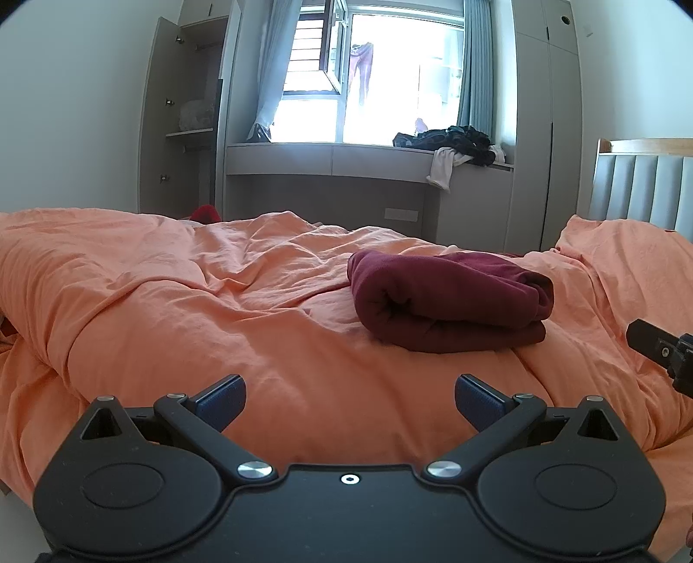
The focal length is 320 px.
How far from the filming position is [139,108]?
1310 mm

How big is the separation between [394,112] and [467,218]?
3.706ft

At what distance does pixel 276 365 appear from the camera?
0.756 ft

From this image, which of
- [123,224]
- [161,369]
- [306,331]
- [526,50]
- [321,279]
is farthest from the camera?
[526,50]

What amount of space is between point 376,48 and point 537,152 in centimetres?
155.0

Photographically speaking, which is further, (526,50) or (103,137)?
(526,50)

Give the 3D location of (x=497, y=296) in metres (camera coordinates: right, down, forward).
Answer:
(0.119, 0.000, 0.243)

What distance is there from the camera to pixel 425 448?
0.194 metres

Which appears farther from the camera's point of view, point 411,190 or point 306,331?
point 411,190

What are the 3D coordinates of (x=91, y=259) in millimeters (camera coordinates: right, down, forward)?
(-356, -52, 335)

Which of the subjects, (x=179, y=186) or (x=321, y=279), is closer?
(x=321, y=279)

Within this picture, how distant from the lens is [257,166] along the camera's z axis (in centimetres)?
169.8

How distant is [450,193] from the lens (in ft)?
5.474

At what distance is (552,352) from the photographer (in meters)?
0.272

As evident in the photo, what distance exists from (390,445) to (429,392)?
49 mm

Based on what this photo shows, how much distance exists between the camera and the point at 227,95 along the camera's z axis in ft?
4.879

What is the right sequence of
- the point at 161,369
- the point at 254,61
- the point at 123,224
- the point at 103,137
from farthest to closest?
the point at 254,61 → the point at 103,137 → the point at 123,224 → the point at 161,369

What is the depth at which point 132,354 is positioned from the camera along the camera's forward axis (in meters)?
0.220

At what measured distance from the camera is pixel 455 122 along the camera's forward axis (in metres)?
2.042

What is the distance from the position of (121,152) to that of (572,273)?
197.7cm

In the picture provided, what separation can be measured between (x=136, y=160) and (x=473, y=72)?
2260 millimetres

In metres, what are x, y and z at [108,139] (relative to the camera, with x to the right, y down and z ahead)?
(-1.251, -0.813, 1.168)

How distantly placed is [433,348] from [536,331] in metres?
0.109
